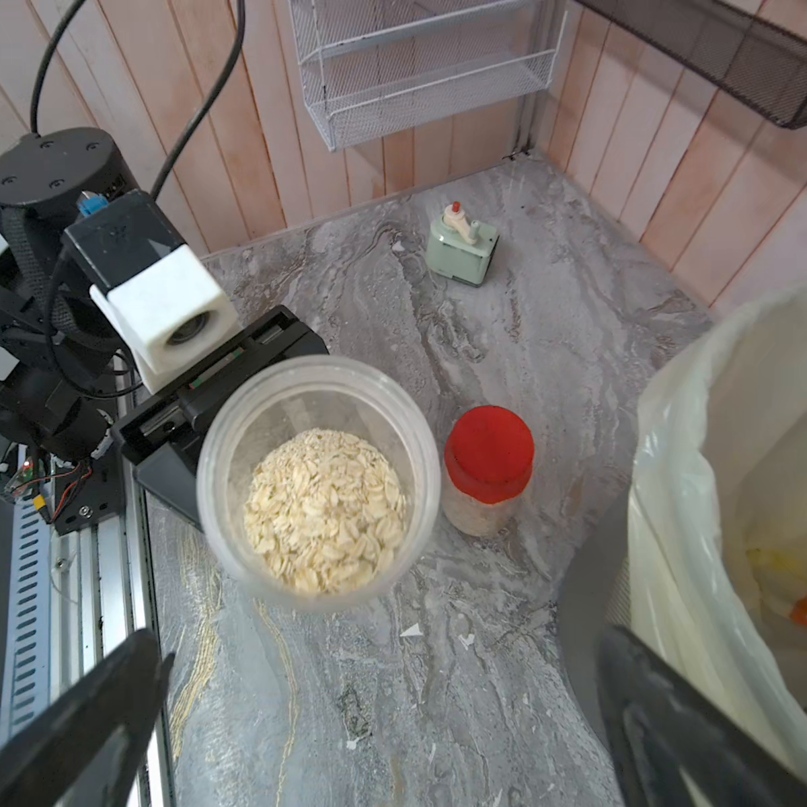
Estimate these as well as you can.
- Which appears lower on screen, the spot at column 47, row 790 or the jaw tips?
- The spot at column 47, row 790 is lower in the image.
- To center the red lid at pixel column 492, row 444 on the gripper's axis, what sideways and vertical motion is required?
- The gripper should go 8.3 centimetres right and 10.1 centimetres down.
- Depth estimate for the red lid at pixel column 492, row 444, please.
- 35.5 centimetres or so.
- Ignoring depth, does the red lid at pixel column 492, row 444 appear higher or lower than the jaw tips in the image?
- In the image, the red lid at pixel column 492, row 444 appears higher than the jaw tips.
